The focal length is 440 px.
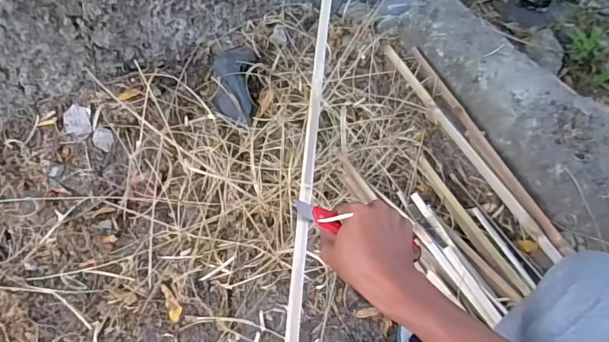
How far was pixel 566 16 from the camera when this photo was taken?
59.51 inches

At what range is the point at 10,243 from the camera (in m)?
0.856

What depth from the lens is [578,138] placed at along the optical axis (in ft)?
2.850

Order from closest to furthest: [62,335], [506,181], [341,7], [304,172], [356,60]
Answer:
[304,172]
[62,335]
[506,181]
[356,60]
[341,7]

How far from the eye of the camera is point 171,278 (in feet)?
2.800

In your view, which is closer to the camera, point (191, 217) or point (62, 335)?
point (62, 335)

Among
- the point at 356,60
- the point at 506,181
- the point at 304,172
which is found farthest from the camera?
the point at 356,60

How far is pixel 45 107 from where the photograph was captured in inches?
37.22

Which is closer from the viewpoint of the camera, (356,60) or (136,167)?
(136,167)

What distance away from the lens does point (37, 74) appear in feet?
2.960

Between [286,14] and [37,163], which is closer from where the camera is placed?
[37,163]

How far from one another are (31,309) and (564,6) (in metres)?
1.834

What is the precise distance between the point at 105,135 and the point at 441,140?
2.399ft

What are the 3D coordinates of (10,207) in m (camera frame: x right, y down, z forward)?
(-0.589, 0.072, 0.879)

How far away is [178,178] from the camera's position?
3.098 feet

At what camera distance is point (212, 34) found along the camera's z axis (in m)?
1.058

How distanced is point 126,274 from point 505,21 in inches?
51.67

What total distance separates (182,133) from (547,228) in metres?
0.758

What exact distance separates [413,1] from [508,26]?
13.59 inches

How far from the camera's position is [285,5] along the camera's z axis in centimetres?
111.7

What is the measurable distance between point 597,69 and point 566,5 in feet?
1.571

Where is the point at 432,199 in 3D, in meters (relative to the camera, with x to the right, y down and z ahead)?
(0.268, 0.060, 0.921)

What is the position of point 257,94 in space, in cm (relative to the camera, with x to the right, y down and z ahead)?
(-11.0, -18.0, 102.9)
